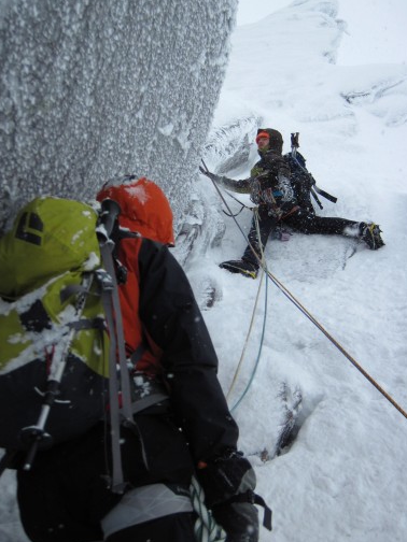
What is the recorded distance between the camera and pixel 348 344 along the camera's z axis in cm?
320

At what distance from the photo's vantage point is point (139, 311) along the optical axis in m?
1.41

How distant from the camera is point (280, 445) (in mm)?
2396

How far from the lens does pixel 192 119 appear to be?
2.95 m

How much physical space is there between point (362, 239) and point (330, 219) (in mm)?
467

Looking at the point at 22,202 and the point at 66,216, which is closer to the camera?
the point at 66,216

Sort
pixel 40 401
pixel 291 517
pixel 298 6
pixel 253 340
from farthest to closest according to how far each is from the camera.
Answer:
pixel 298 6, pixel 253 340, pixel 291 517, pixel 40 401

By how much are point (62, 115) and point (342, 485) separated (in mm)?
2255

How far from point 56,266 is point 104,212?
34 centimetres

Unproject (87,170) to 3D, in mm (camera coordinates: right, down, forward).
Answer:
(-577, -502, 1947)

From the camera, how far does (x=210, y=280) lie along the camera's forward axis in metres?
3.89

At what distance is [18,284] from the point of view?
117 centimetres

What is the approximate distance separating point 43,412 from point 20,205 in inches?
34.0

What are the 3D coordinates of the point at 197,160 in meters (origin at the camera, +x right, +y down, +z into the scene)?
(-0.05, -0.96, 3.38)

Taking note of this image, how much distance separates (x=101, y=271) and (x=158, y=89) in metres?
1.59

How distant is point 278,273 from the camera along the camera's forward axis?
15.0 feet

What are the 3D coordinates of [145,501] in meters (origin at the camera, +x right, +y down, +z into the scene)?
(-0.17, 0.67, 1.15)

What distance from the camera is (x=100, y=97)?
71.2 inches

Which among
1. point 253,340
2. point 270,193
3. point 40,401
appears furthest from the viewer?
point 270,193

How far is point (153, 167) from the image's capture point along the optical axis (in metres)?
2.70

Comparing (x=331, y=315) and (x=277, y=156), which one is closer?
(x=331, y=315)

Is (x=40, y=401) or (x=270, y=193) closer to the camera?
(x=40, y=401)

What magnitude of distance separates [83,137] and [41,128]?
307 millimetres
